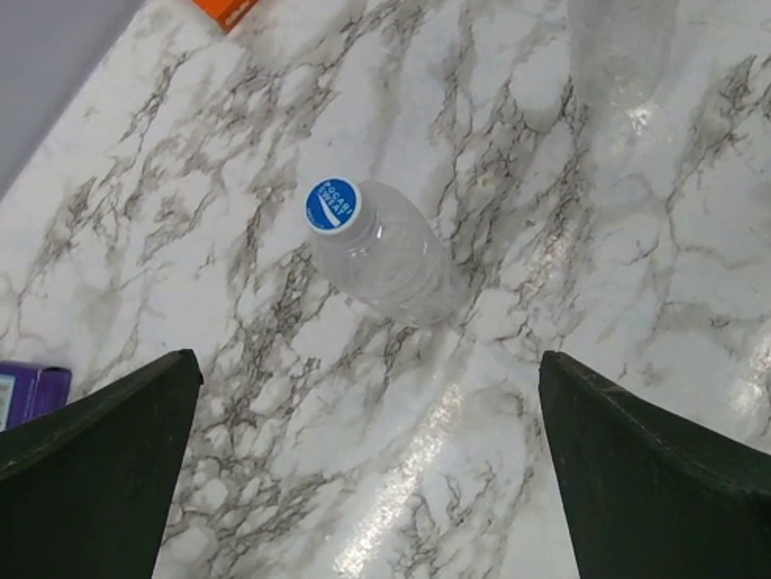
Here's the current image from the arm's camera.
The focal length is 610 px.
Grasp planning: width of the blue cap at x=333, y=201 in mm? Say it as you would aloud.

Twenty-six millimetres

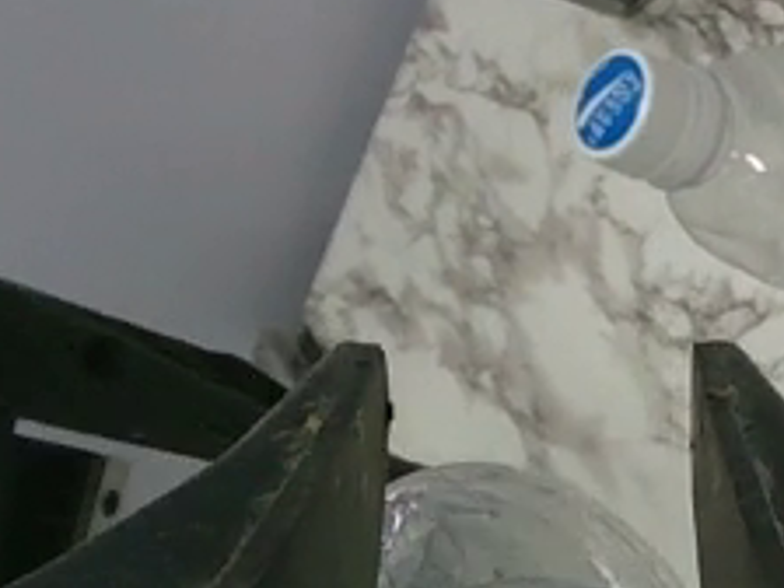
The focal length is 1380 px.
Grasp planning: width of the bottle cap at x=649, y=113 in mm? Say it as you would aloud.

Thirty-six millimetres

